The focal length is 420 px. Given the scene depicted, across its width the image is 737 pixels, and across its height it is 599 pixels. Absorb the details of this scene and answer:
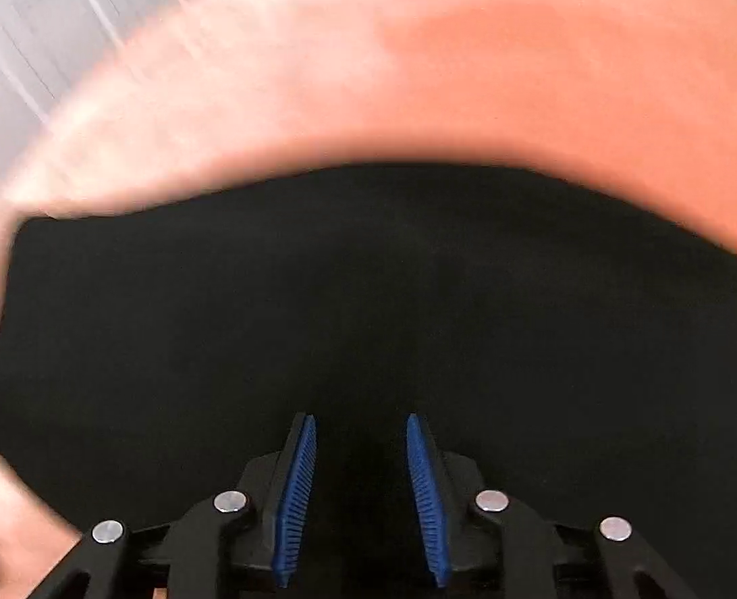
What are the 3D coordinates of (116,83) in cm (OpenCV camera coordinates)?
(-27.5, -24.3, 35.3)

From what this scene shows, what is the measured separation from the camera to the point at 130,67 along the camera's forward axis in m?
0.370

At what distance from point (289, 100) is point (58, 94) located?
1.057 metres

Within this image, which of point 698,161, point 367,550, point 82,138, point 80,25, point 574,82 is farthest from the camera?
point 80,25

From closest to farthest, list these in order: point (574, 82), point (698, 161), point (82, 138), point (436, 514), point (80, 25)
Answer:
point (436, 514), point (698, 161), point (574, 82), point (82, 138), point (80, 25)

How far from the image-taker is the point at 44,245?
0.230 m

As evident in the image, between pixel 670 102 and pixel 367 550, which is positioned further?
pixel 670 102

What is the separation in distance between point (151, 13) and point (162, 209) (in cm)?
139.0

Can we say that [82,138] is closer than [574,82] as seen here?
No

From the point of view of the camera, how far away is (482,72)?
23.2 cm

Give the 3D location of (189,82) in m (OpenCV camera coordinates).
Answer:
(-0.153, -0.190, 0.302)

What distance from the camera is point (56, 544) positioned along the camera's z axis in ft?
0.418

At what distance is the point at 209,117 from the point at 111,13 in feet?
3.938

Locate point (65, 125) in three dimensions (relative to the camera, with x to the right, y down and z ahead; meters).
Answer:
(-0.323, -0.191, 0.332)

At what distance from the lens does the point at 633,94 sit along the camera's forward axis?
8.06 inches

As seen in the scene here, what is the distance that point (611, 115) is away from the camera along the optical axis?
197 mm

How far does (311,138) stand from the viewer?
22.3 centimetres

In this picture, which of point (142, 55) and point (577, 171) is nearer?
point (577, 171)

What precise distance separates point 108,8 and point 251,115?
1230mm

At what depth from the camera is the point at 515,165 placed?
0.614ft

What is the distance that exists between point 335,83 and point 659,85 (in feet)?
0.745

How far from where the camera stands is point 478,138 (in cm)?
20.0

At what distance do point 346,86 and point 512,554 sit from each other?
263 mm
